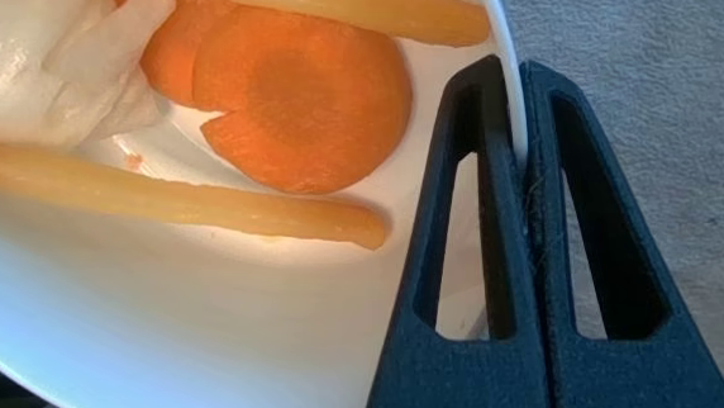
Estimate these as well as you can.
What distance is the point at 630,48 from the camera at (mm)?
Somewhere near 743mm.

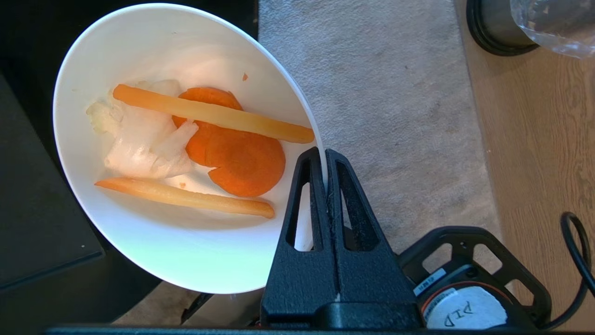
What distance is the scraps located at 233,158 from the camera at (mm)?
Somewhere near 145mm.

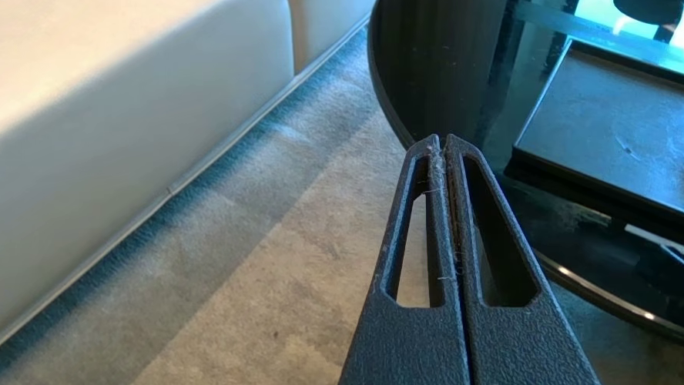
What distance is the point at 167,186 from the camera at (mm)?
Somewhere near 904mm.

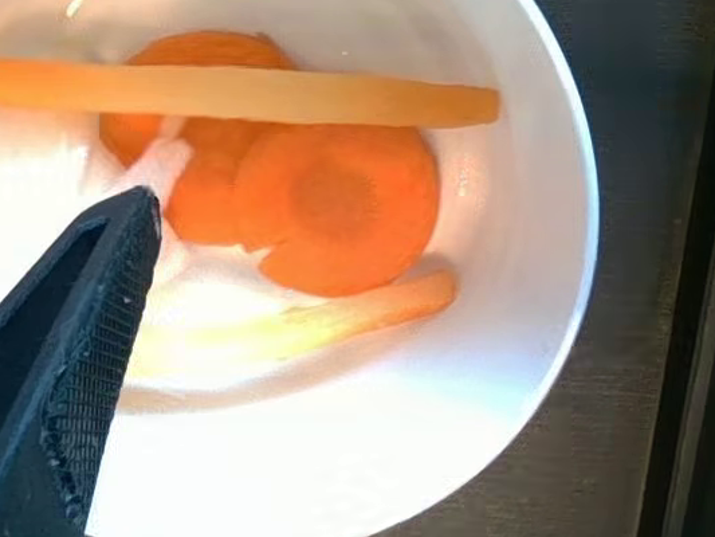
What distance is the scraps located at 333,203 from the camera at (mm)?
Somewhere near 168mm.

